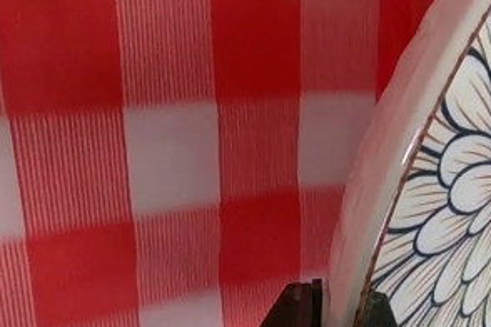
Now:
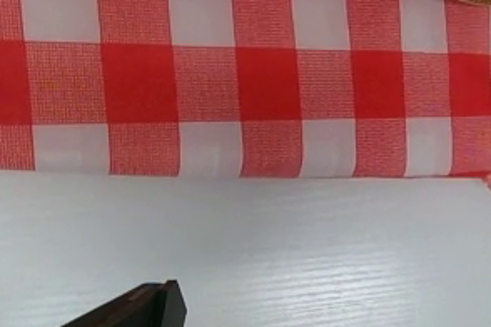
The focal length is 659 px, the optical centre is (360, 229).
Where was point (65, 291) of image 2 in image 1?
out of view
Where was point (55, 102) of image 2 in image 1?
out of view
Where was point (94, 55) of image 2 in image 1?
out of view
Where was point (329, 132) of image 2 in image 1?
out of view
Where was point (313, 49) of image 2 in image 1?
out of view
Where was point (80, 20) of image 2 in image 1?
out of view
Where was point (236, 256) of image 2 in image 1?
out of view
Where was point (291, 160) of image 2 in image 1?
out of view
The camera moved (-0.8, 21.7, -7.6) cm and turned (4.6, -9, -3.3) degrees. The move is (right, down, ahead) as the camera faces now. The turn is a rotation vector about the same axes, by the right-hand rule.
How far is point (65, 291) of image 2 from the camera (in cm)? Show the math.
Same point in image 1: out of view, so can't triangulate
Depth by eye ~ 30.6 cm
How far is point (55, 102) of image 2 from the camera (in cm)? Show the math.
Same point in image 1: out of view, so can't triangulate
Depth by eye ~ 25.9 cm
